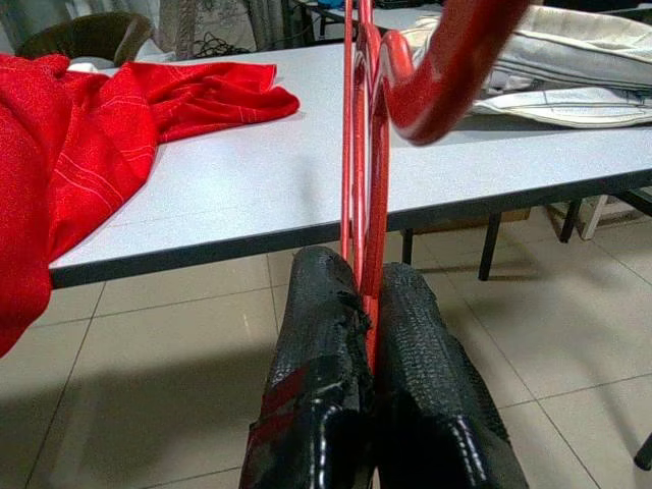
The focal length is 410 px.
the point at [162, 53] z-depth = 1.395 m
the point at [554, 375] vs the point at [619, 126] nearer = the point at [619, 126]
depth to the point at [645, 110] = 0.384 m
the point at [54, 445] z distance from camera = 0.915 m
